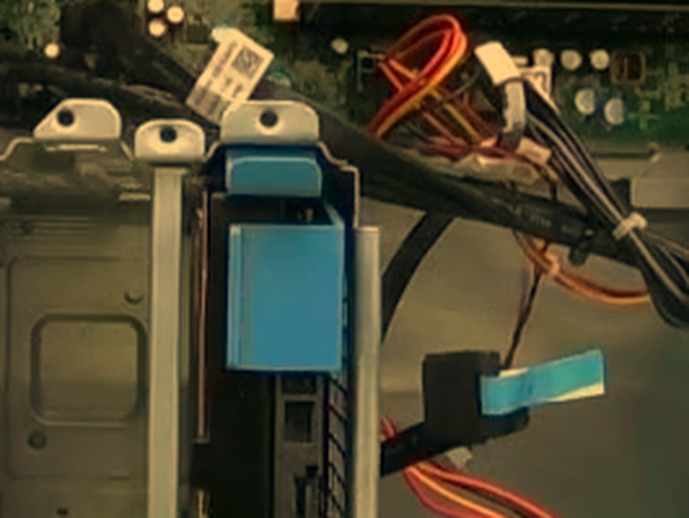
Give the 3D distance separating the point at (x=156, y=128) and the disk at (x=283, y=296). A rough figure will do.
0.04 meters
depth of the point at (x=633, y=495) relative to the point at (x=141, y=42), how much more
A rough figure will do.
0.10 meters
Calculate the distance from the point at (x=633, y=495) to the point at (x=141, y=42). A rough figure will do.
0.23 meters
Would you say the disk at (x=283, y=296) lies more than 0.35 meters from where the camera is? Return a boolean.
false
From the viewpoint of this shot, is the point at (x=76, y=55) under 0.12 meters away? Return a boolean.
false
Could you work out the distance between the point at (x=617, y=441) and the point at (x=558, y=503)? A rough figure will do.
0.03 meters
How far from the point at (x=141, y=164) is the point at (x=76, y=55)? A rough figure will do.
0.11 meters
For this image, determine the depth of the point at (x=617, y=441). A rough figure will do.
0.36 meters
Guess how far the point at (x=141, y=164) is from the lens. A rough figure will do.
0.19 meters
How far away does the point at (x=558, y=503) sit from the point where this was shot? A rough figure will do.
0.36 meters
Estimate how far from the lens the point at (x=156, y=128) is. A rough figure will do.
0.18 meters
